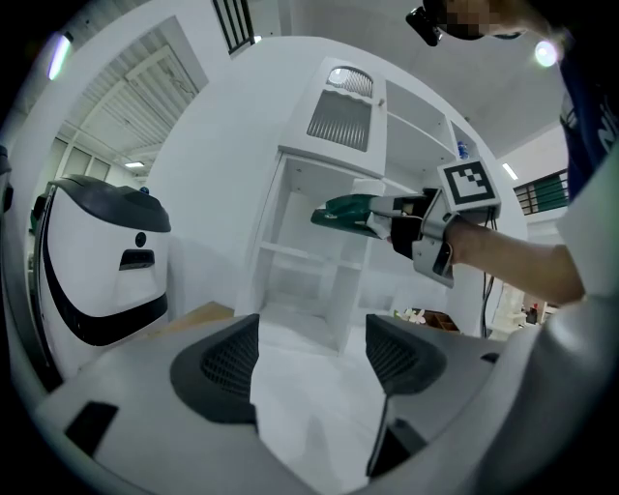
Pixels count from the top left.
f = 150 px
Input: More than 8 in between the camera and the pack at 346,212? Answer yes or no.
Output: yes
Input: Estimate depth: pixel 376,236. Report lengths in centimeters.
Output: Looks like 25.0 cm.
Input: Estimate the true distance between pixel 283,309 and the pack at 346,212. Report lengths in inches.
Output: Straight line: 17.4 in.
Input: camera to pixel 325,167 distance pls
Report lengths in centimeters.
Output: 35.8 cm.
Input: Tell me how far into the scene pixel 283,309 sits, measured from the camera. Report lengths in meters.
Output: The depth is 0.530 m.
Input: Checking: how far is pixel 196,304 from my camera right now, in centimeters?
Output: Somewhere near 61.6 cm.
